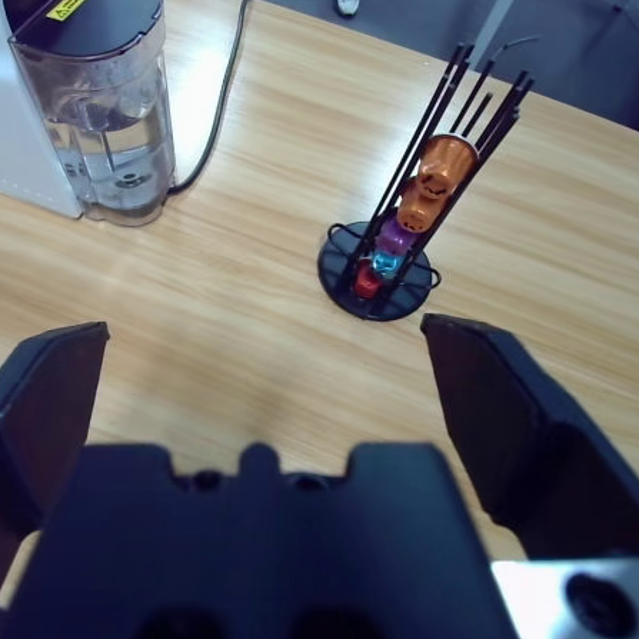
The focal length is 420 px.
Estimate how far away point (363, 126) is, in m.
0.496
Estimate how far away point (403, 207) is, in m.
0.285
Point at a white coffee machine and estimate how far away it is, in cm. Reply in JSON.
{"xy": [25, 85], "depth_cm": 28.1}
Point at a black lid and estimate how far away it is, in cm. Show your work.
Position in the image: (92, 17)
Endpoints: (30, 19), (156, 19)
Size in pixels = 156 - 30 = 126 px
Actual size ≈ 7.9 cm
Depth = focal length * actual size / size in pixels = 420 * 7.9 / 126 = 26.3 cm
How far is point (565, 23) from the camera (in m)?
1.995
